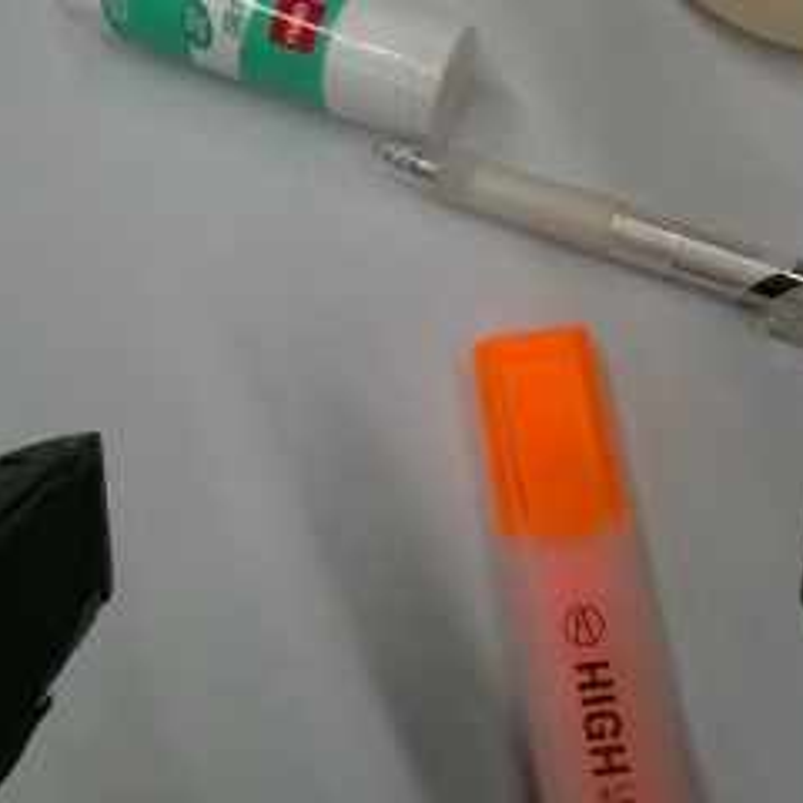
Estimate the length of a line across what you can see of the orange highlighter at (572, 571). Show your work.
Real span ≈ 2.4 cm
Opposite edges: (508, 582), (640, 560)
Span in the image = √((640 − 508)² + (582 − 560)²) = 134 px
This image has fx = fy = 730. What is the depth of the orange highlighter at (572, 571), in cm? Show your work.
Depth = focal length × real span / span in the image = 730 × 2.4 / 134 = 13.1 cm
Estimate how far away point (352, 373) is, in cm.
15.5
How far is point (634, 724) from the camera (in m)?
0.124
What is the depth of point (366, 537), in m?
0.147
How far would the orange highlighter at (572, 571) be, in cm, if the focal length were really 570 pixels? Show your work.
Depth = focal length × real span / span in the image = 570 × 2.4 / 134 = 10.2 cm
